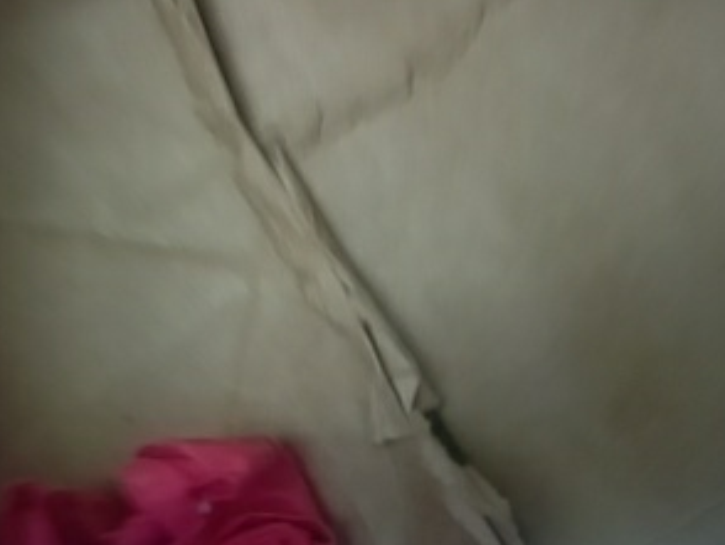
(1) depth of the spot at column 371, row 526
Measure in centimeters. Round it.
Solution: 14 cm
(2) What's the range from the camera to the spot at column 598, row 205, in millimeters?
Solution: 138 mm
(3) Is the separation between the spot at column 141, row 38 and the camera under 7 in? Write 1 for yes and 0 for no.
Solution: 1
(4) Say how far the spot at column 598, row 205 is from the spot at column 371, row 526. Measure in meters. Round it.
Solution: 0.07 m
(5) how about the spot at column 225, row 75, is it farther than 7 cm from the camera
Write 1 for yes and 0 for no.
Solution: 1
